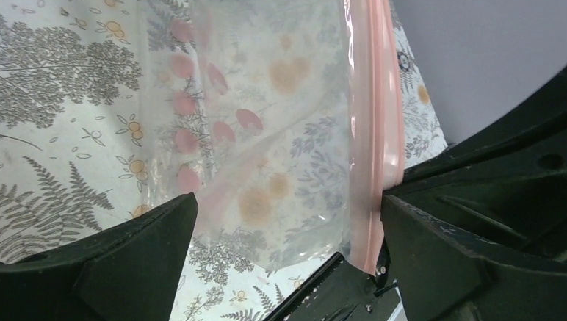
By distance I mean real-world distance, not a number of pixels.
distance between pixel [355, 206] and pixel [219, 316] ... 220 millimetres.
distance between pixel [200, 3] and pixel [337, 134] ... 242 millimetres.
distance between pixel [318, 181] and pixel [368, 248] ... 256 millimetres.
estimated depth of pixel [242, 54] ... 379 millimetres.
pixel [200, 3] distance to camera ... 357 millimetres.
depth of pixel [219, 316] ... 303 millimetres.
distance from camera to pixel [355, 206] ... 152 millimetres.
